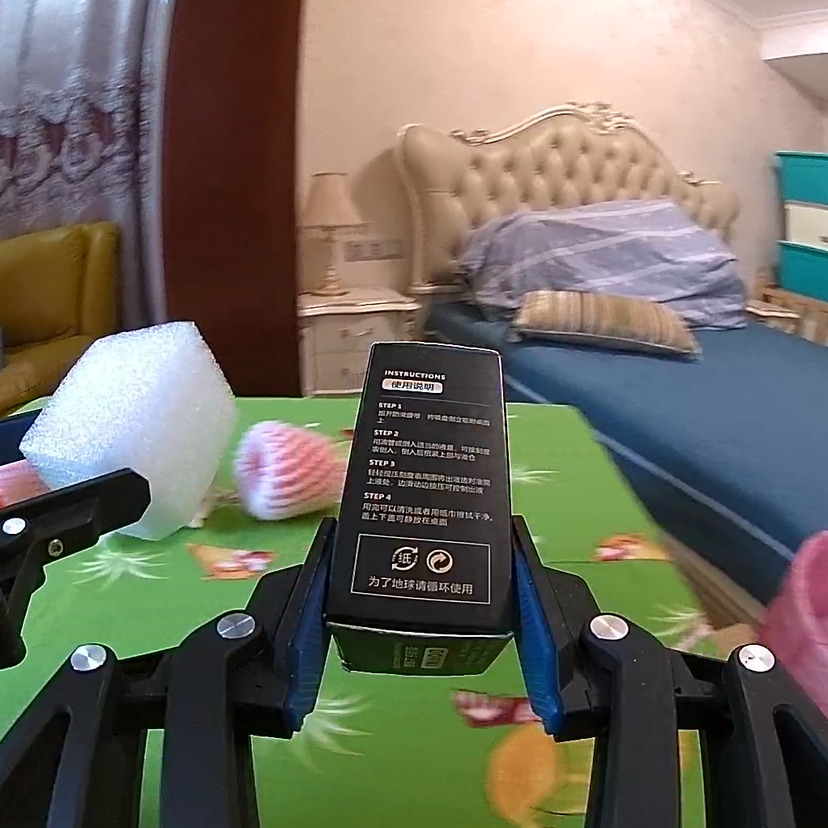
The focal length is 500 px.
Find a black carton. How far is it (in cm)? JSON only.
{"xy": [420, 578], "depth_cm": 9.6}
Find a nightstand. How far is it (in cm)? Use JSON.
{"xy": [339, 326], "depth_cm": 179.2}
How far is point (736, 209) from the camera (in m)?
2.40
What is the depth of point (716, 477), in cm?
72.3
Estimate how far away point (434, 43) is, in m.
1.84
